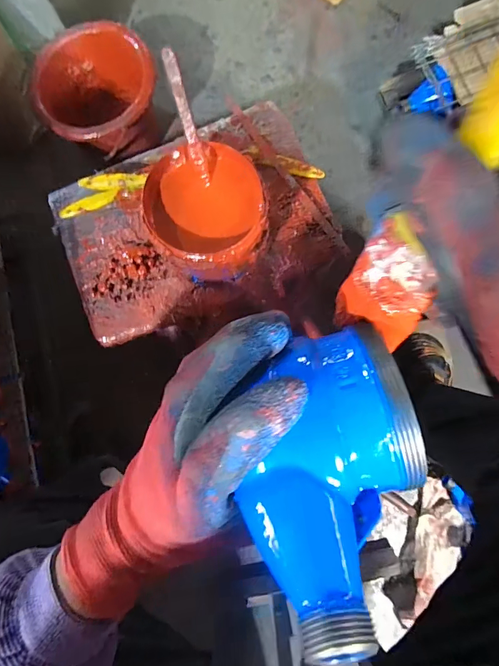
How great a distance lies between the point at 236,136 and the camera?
23.56 inches

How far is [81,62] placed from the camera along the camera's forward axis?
726 millimetres

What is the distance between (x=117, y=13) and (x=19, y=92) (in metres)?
0.394

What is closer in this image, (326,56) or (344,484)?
(344,484)

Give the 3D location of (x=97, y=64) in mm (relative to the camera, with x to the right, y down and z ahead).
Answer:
(-286, -505, 737)

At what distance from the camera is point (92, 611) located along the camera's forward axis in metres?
0.205

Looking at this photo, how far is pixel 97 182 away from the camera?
567mm

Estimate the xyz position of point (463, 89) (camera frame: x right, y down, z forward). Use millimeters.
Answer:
(312, -355, 572)

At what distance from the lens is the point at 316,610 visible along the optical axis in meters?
0.133

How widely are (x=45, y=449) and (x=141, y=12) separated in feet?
3.149

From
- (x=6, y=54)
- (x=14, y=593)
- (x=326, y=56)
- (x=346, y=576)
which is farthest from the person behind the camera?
(x=326, y=56)

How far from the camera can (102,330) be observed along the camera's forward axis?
1.891 feet

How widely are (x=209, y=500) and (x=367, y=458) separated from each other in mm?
64

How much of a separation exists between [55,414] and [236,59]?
821 mm

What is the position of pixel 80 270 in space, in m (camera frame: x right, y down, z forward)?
(-0.255, -0.094, 0.590)

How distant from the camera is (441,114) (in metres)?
0.566

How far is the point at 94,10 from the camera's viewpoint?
92.5 centimetres

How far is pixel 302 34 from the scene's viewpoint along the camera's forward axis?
33.33 inches

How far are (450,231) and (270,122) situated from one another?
57.1cm

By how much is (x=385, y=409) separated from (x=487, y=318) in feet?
0.156

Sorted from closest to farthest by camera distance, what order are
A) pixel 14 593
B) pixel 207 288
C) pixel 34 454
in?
pixel 14 593
pixel 207 288
pixel 34 454

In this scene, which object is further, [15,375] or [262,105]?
[15,375]

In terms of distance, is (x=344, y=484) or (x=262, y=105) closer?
(x=344, y=484)
